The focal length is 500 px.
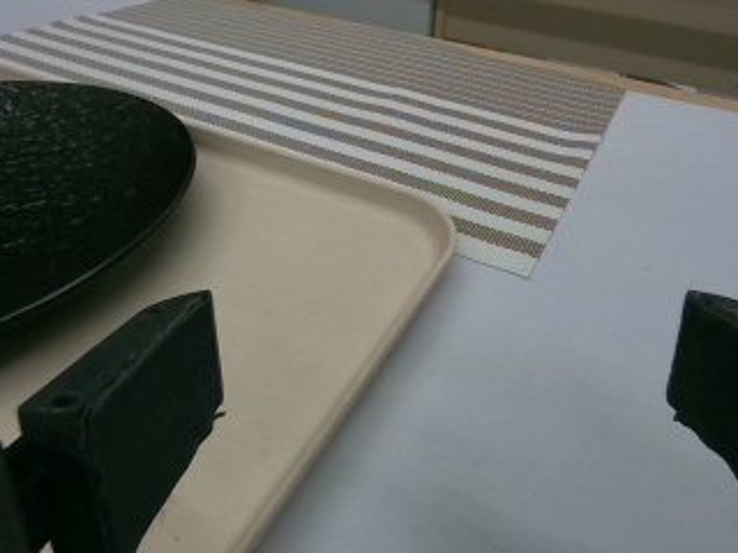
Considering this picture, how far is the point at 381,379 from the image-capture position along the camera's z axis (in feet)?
0.548

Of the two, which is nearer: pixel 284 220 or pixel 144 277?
pixel 144 277

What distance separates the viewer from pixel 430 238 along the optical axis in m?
0.215

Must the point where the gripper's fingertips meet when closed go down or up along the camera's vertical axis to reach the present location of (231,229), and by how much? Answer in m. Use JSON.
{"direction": "up", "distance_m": 0.027}

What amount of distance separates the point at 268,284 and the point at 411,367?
6.5cm

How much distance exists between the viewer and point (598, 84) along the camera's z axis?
1.215 feet

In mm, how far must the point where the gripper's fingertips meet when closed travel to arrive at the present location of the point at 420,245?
105

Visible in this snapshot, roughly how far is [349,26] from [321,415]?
421mm

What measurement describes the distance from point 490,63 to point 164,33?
0.899ft

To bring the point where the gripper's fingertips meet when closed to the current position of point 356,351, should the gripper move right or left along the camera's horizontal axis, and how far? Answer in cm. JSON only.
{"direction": "left", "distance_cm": 2.0}

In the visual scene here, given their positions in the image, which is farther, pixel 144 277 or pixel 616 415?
pixel 144 277

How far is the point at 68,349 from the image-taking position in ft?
0.563

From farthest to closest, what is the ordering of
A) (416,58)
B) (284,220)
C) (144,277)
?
(416,58)
(284,220)
(144,277)

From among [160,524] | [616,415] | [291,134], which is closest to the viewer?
[160,524]

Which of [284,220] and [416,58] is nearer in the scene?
[284,220]

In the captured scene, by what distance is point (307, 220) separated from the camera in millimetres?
227

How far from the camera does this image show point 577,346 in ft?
0.584

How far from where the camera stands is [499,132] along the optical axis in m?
0.303

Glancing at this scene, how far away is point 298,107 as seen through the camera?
32.3 centimetres

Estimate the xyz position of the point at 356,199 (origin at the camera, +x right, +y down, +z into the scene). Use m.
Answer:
(-0.006, -0.036, 0.236)

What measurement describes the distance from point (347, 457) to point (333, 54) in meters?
0.347

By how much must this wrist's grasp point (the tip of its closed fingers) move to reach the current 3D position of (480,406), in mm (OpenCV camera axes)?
(21, 35, 47)

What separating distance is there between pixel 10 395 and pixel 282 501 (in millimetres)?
95

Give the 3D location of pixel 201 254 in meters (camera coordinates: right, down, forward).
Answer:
(-0.068, -0.009, 0.209)

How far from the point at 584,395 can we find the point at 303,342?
0.316ft

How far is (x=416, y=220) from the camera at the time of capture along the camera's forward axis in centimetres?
22.3

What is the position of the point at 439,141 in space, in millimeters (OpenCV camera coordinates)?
(42, -79, 293)
